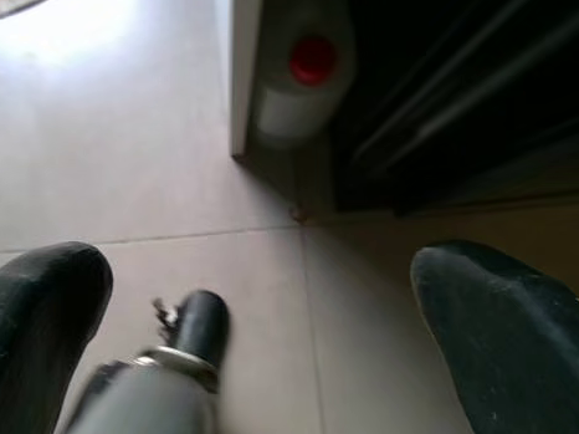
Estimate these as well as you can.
Operator: Test: the red cap @ [306, 80] width greater than 100 millimeters?
A: No B: Yes
Robot: A
Operator: Along the viewing direction, how far away is the red cap @ [306, 80]?
A: 473 millimeters B: 307 millimeters
Robot: A
